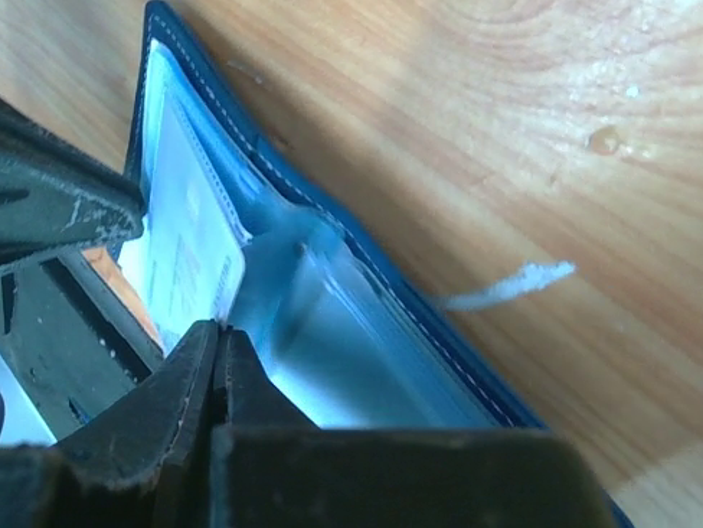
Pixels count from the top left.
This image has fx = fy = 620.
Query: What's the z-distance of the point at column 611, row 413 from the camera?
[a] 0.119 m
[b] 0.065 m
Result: [a] 0.119 m
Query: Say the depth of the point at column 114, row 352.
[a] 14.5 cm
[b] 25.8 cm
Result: [b] 25.8 cm
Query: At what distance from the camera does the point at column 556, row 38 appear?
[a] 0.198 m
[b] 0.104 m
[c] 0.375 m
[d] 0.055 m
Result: [b] 0.104 m
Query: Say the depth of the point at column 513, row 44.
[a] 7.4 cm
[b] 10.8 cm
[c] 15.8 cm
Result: [b] 10.8 cm
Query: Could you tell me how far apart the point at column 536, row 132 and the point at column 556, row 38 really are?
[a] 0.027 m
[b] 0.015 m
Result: [b] 0.015 m
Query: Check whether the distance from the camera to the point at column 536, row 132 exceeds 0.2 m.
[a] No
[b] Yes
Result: [a] No
